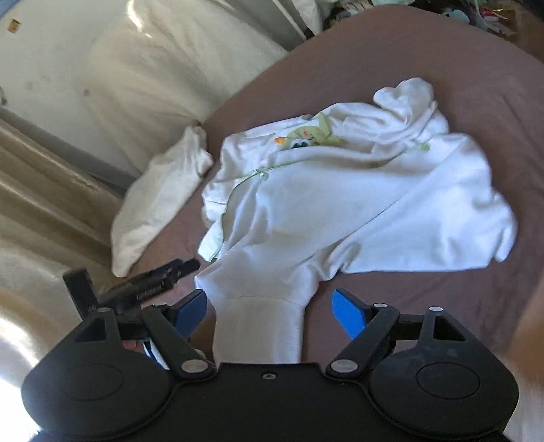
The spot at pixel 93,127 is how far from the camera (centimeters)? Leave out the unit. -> 77.6
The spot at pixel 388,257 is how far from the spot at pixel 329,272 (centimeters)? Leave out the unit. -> 8.2
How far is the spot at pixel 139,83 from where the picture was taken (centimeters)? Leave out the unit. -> 75.4
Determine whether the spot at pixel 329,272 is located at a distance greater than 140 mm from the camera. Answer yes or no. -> Yes.
